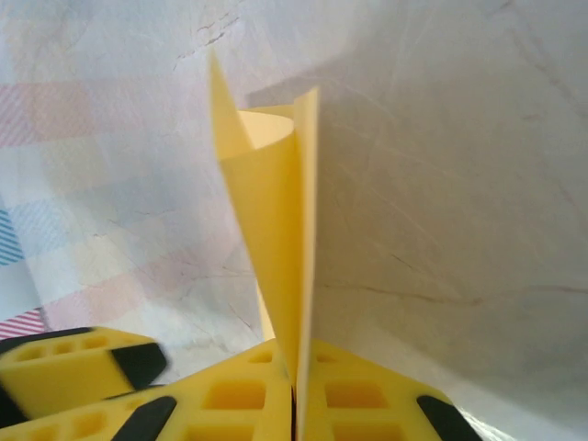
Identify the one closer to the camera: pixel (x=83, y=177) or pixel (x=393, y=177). pixel (x=393, y=177)
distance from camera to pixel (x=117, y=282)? about 253 mm
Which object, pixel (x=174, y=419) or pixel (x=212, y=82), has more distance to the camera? pixel (x=212, y=82)
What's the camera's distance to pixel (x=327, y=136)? about 94 mm
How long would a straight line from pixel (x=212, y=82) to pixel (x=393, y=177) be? about 68 mm
